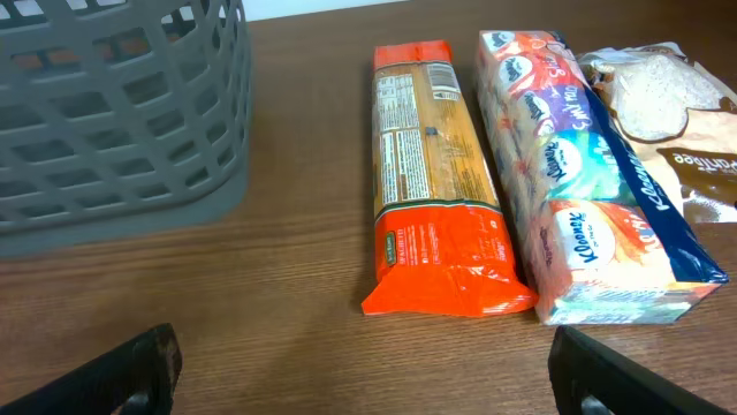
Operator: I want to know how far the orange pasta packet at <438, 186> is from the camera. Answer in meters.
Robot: 0.254
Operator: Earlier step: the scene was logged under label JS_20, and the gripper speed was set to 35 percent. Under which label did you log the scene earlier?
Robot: The scene was logged under label JS_20.
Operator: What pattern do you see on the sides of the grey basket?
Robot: Rows of rectangular holes
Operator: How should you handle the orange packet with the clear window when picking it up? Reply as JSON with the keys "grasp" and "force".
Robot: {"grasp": "across the narrow width, near the middle", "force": "gentle"}
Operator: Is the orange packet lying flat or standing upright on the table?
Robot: Lying flat
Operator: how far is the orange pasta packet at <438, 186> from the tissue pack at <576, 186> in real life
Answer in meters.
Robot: 0.083
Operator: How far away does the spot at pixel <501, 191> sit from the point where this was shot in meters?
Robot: 0.289
